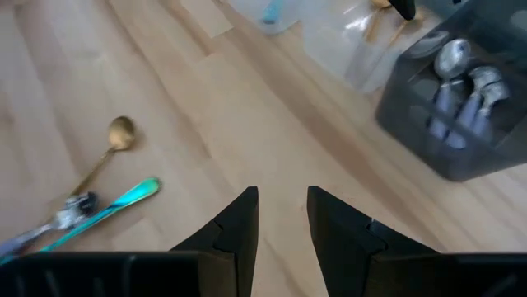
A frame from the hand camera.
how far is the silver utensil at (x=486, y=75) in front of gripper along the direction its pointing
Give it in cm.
24.2 cm.
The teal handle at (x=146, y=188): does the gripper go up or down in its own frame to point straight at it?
For pointing at the teal handle at (x=146, y=188), the required vertical shift in the gripper's frame is down.
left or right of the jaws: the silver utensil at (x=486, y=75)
From what I can see, right.
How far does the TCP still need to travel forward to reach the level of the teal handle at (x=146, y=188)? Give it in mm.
Approximately 157 mm.
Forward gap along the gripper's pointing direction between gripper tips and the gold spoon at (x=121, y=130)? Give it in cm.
20.1 cm forward.
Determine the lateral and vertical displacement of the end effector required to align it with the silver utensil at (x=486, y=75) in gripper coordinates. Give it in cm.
It's 26.5 cm to the right and 2.8 cm up in the gripper's frame.
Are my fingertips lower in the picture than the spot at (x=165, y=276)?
No.
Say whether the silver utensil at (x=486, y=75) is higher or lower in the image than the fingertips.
In the image, the silver utensil at (x=486, y=75) appears higher than the fingertips.
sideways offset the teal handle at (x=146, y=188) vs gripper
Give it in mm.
Close to 134 mm to the left.
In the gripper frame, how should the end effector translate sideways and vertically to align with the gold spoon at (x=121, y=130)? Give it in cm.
To center the gold spoon at (x=121, y=130) on the tool axis, the gripper moves 17.4 cm to the left and 3.1 cm down.
